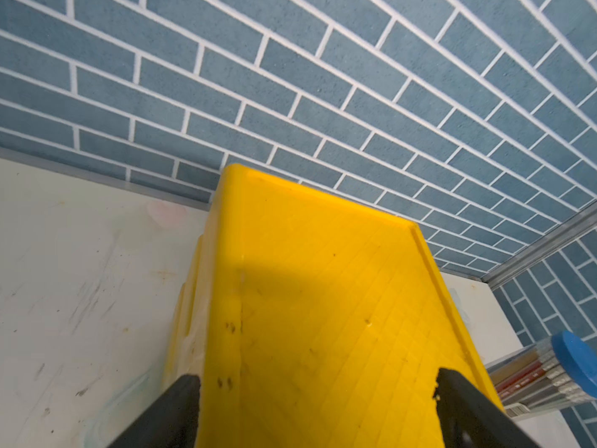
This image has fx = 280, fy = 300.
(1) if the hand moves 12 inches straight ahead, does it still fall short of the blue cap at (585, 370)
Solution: nope
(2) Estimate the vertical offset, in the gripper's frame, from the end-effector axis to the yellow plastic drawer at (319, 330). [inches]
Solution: 1.2 inches down
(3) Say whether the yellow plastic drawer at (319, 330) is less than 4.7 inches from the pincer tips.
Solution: yep
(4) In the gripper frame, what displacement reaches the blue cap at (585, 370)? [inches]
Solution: 11.5 inches right / 7.5 inches down / 5.5 inches forward
